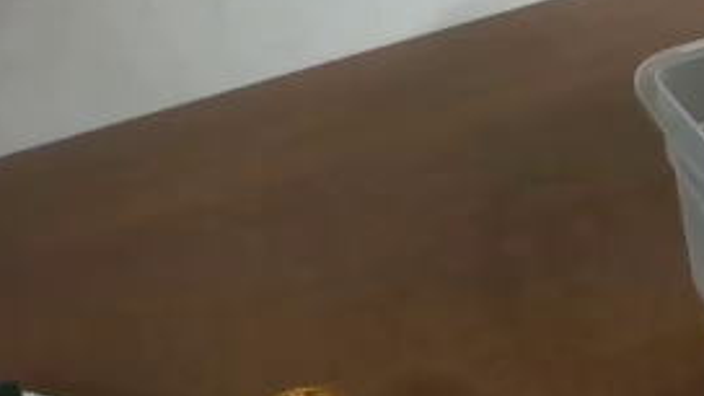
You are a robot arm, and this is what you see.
the surface at [45, 169] range from camera ... 616 mm
depth at the surface at [293, 350] ... 387 mm
front-most of the surface at [591, 366], the surface at [120, 273] ... The surface at [591, 366]
proximity winner the surface at [430, 342] vs the surface at [63, 47] ... The surface at [430, 342]
the surface at [430, 342] to the surface at [45, 169] straight line ... 362 mm
viewer distance to the surface at [544, 146] ... 456 mm
range the surface at [120, 273] to the surface at [293, 350] ... 139 mm
Euclidean distance the surface at [591, 366] to the surface at [63, 47] ... 448 mm
